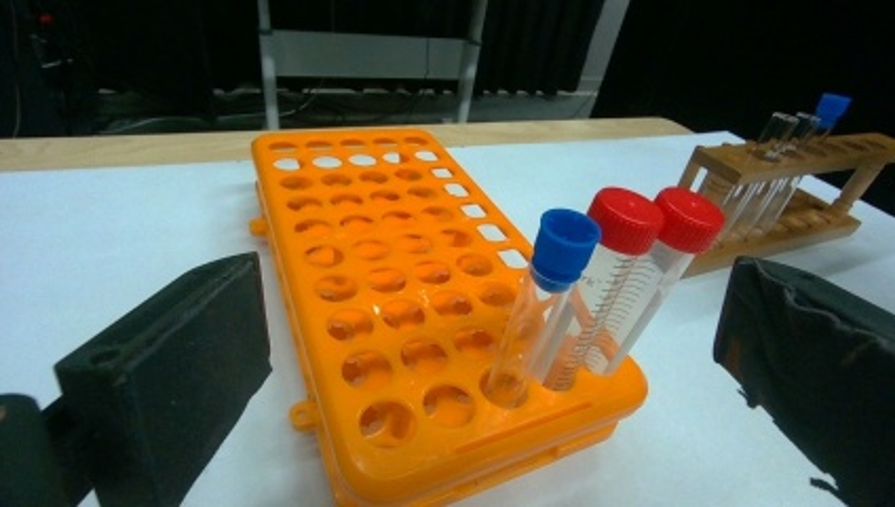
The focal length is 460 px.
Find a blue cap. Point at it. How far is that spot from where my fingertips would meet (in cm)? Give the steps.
Where the fingertips would meet: at (489, 280), depth ≈ 11.2 cm
Blue cap: at (566, 237), depth ≈ 12.6 cm
Forward = object depth - fingertip depth = 12.6 - 11.2 = 1.4 cm
Right of the fingertips ≈ 2.3 cm
Down from the fingertips ≈ -1.1 cm
Distance = √(forward² + right² + down²) = √(1.4² + 2.3² + (-1.1)²) = 2.9 cm
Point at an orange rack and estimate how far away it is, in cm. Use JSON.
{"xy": [400, 248], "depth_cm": 22.6}
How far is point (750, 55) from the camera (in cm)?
104.4
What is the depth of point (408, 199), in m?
0.26
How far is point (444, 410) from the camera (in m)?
0.16
